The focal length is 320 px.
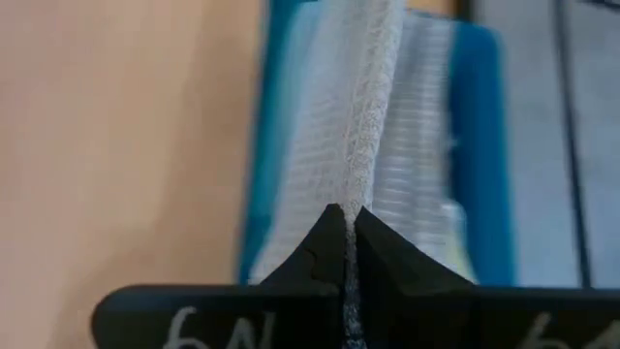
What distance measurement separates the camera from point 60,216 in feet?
0.70

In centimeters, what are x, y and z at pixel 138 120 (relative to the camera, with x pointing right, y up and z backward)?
(-12.9, 4.1, -23.6)

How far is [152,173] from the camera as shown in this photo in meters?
0.23

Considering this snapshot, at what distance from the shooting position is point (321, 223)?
91 mm

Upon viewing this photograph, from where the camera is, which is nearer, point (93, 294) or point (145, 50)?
point (93, 294)

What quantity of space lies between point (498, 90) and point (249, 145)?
0.666 feet

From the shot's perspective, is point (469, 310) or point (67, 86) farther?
point (67, 86)

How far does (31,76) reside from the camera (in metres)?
0.23

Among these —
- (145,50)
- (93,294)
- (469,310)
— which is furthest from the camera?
(145,50)

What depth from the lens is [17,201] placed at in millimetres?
211

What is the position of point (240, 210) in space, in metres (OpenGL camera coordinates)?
(-0.052, -0.027, -0.240)

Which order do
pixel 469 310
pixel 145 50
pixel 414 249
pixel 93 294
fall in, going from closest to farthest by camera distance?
pixel 469 310 → pixel 414 249 → pixel 93 294 → pixel 145 50

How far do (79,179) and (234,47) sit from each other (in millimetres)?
154

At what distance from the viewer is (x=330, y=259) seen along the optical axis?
0.228 ft

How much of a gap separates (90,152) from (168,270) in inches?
4.01

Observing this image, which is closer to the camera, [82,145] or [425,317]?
[425,317]

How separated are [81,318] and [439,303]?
246mm

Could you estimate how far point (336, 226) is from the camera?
8.9 centimetres

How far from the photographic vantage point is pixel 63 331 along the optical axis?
0.664 ft

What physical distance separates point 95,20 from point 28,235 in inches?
6.48

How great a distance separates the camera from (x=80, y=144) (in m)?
0.23

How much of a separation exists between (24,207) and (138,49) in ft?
0.45

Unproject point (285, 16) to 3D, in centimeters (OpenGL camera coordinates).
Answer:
(-1.8, 11.5, -23.0)
